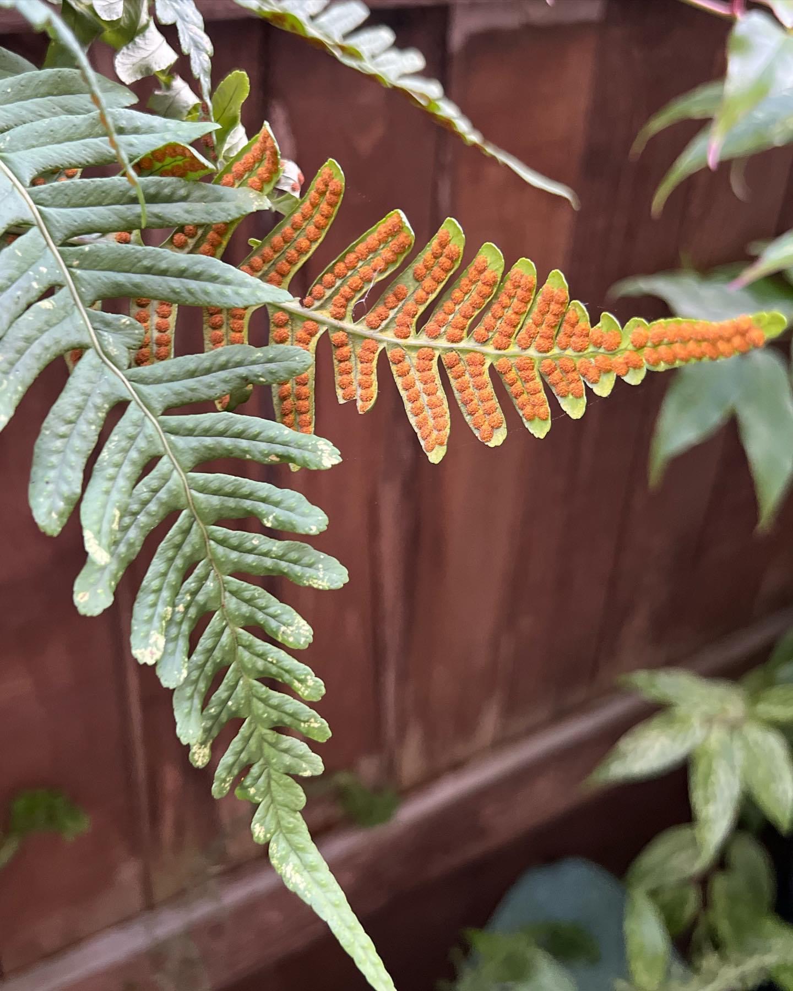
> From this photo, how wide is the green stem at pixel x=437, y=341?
2 mm.
